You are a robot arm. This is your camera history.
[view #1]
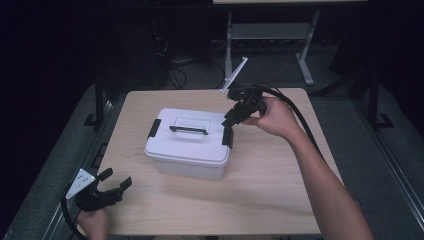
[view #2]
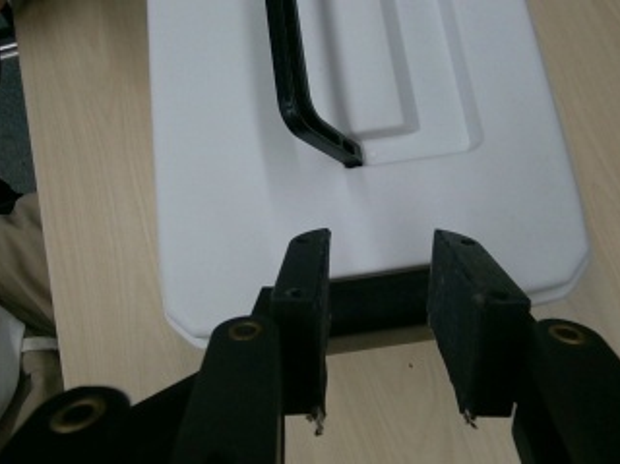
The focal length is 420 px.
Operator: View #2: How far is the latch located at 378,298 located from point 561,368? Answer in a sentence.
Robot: The latch located at 378,298 and point 561,368 are 10.2 cm apart.
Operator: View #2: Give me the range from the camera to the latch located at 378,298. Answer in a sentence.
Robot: The distance between the camera and the latch located at 378,298 comes out to 16.1 cm.
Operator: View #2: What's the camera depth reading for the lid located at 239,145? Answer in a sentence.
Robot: Seen from the camera, the lid located at 239,145 lies at a depth of 17.7 cm.
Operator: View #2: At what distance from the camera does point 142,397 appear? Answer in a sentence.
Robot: Measured from the camera, point 142,397 is 31.2 cm away.
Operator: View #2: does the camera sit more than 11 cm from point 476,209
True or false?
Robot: True.
